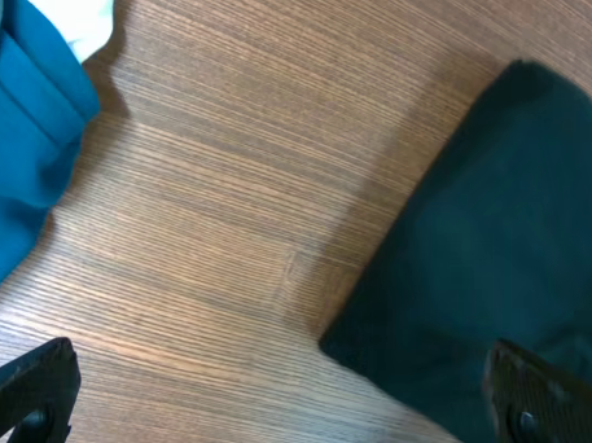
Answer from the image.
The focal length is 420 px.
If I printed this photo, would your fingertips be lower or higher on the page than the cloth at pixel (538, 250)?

lower

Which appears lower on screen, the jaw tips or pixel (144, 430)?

pixel (144, 430)

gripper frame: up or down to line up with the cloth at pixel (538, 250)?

down

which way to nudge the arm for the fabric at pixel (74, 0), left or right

left

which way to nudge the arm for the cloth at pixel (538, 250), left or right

right

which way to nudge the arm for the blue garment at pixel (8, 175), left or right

left

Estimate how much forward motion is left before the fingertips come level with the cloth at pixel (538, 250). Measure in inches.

8.1 in

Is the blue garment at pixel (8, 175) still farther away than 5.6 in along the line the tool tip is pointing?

no

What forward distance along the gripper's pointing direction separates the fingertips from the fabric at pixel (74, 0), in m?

0.165 m

